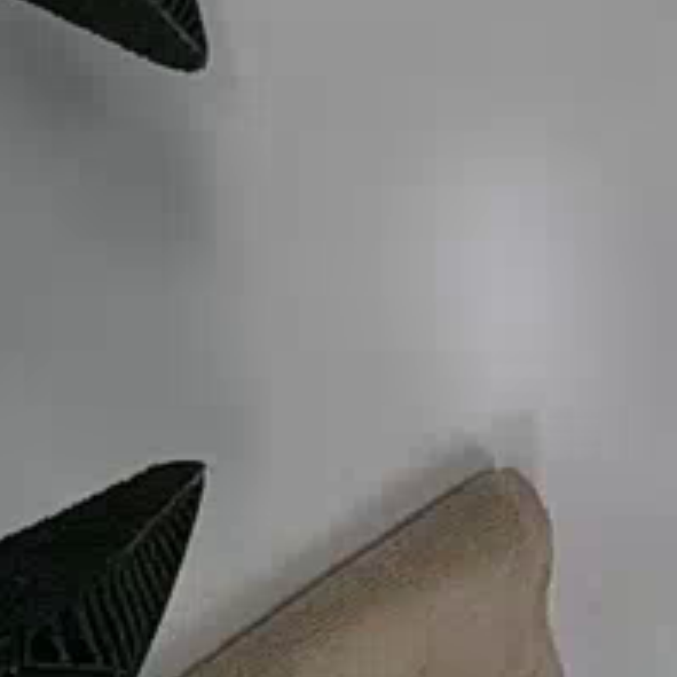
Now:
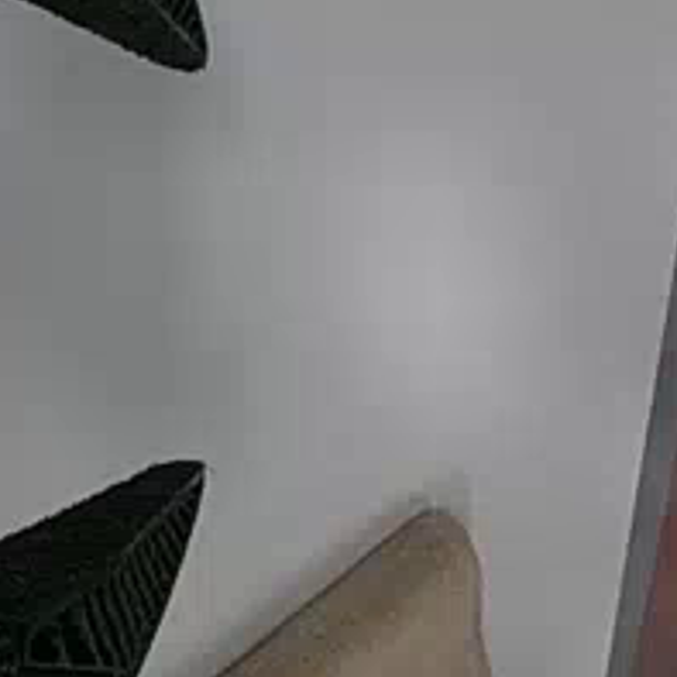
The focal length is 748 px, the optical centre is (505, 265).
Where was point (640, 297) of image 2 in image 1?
out of view
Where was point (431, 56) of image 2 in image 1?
[534, 38]
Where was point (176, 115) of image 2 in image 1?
[268, 101]
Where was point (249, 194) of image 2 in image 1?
[342, 188]
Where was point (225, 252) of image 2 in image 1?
[317, 252]
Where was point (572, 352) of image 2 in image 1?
[675, 363]
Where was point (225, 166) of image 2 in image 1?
[318, 158]
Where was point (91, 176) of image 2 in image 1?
[179, 169]
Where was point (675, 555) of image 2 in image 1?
out of view
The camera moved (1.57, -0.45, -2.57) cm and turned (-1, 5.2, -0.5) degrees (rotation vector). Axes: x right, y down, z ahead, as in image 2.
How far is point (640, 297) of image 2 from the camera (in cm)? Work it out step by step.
In image 1: out of view, so can't triangulate
Depth by eye: about 46.7 cm
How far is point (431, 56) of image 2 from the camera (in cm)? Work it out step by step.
In image 1: (534, 38)
Lens distortion: small
Without the rotation = (534, 38) rotated by (1, -5.2, 0.5) degrees = (468, 24)
Disparity in x = 468 - 431 = 37 px
Pixels from centre = 468 - 505 = -37 px
Depth = (focal length * move right - pixels from centre * move ahead) / disparity = (748 * 1.57 - (-37) * (-2.57)) / 37 = (1174.36 - 95.09) / 37 = 1079.27 / 37 = 29.2 cm
